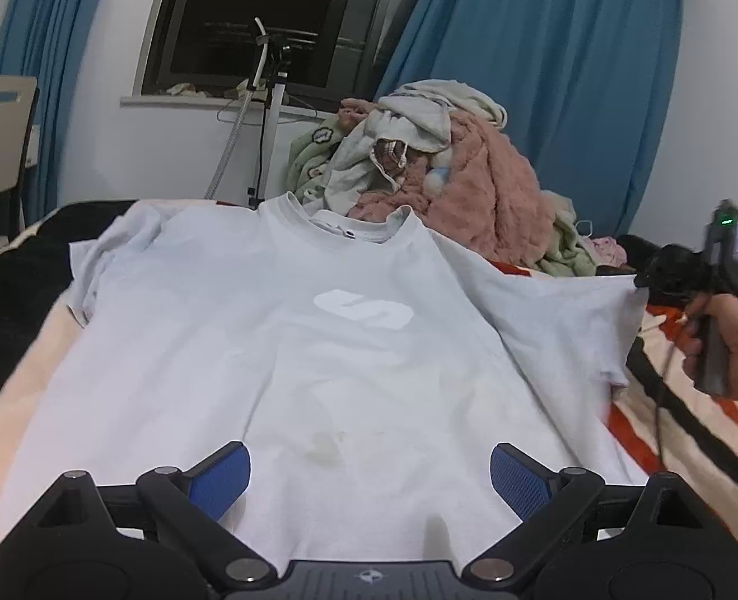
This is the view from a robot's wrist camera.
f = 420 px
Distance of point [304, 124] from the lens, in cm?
Maybe 148.8 cm.

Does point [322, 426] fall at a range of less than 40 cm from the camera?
Yes

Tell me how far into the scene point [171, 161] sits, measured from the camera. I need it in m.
About 1.494 m from the camera.

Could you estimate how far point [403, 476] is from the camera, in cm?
Looks like 22.2 cm.

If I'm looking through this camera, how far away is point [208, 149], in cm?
Its depth is about 150.7 cm.

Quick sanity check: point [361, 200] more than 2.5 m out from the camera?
No

